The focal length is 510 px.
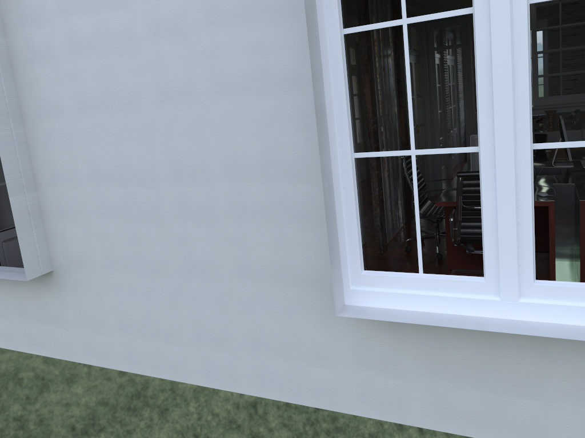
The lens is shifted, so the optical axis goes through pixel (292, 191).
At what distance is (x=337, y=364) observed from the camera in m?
2.70

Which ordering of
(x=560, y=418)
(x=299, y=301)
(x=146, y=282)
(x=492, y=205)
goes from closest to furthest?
(x=492, y=205)
(x=560, y=418)
(x=299, y=301)
(x=146, y=282)

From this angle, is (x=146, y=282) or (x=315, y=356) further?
(x=146, y=282)

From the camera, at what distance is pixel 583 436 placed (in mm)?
2224

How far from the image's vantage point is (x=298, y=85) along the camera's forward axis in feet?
8.07

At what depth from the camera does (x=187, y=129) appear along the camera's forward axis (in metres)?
2.80

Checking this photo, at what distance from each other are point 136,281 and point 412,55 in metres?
5.02

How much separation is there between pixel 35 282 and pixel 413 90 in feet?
16.9

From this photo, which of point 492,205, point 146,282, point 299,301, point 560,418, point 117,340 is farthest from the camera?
point 117,340

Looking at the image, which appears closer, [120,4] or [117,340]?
[120,4]

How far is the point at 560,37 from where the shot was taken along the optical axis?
22.8 ft

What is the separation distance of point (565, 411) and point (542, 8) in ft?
20.6

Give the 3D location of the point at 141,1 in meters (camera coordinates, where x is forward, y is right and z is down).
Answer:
(2.76, -0.82, -1.03)

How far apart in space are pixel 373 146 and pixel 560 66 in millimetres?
3716

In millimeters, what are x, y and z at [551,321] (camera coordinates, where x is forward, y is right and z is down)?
(2051, 1051, 531)

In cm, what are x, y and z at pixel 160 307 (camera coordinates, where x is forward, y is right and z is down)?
(318, -83, 74)

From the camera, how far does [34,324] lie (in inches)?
149

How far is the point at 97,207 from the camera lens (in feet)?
10.6

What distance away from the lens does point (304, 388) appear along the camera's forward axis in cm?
283

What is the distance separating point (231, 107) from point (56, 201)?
1.55 meters

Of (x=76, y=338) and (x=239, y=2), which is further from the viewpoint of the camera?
(x=76, y=338)

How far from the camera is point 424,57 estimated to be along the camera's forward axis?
7.30 metres

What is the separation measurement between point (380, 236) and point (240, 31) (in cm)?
320
